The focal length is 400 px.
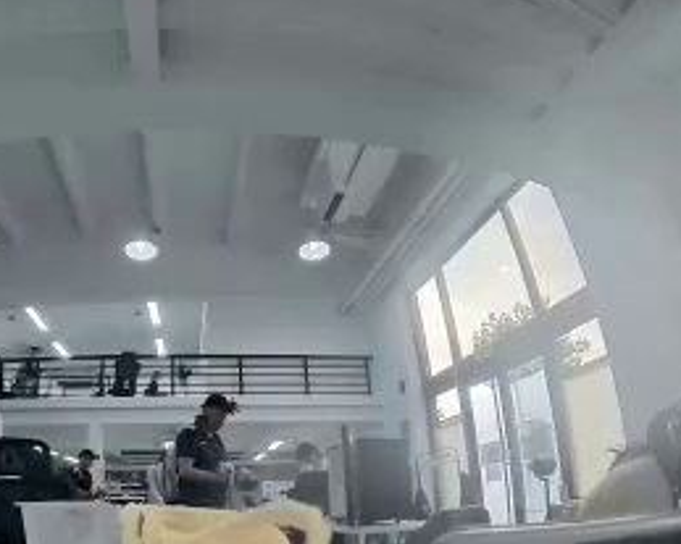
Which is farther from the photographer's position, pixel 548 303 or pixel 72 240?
pixel 72 240

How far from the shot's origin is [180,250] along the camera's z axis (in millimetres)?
6980

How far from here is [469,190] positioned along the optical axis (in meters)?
5.810

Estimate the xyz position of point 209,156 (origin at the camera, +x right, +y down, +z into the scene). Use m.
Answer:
(-1.810, -1.774, 5.945)

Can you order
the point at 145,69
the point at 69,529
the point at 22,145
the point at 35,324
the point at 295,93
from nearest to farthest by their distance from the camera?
the point at 69,529
the point at 145,69
the point at 295,93
the point at 22,145
the point at 35,324

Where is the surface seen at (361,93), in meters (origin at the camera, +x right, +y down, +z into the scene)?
(0.109, -0.740, 1.777)

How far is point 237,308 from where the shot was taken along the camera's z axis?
23.069 ft

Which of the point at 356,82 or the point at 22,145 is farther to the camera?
the point at 22,145

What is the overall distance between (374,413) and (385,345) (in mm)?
1221

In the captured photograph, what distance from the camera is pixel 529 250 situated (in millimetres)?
5200

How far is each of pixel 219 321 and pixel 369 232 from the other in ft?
9.727

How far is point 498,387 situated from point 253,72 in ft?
16.112

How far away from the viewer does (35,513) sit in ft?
3.003

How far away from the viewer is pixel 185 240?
7.081m

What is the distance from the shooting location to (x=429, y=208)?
602.3 centimetres

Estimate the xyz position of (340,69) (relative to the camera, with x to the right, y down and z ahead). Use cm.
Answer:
(3.4, -85.5, 178.8)

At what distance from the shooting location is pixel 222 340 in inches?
265.91

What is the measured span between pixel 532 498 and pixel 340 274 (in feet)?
16.099

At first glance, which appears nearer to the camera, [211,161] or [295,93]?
[295,93]

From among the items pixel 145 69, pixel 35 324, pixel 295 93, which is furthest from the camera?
pixel 35 324

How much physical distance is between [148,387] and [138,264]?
2240 millimetres

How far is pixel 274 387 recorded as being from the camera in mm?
6686

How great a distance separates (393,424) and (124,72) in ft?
21.099
